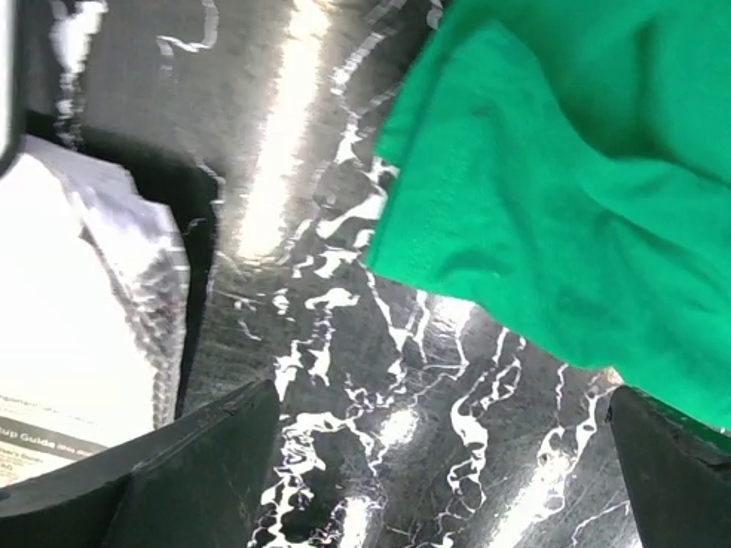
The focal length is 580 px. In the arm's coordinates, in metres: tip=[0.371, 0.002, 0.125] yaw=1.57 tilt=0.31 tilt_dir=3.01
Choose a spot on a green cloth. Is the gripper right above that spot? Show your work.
Green cloth: pixel (690, 207)
Where the gripper would land: (439, 236)
Offset right in the picture ≈ 0.098 m
Offset up in the picture ≈ 0.012 m
Picture right, in the arm's axes = (cos(yaw), sin(yaw)) = (cos(1.57), sin(1.57)) = (0.001, 1.000)
Picture up, in the arm's axes = (-sin(yaw), cos(yaw)) = (-1.000, 0.001)
Move = offset right × picture right + offset up × picture up = 0.098 × (0.001, 1.000) + 0.012 × (-1.000, 0.001) = (-0.012, 0.098) m
Goal = tip + move = (0.371, 0.002) + (-0.012, 0.098) = (0.359, 0.100) m
Length of the move = √((-0.012)² + 0.098²) = 0.099 m
Lined up (within 0.02 m)? 0.099 ≥ 0.02, so no
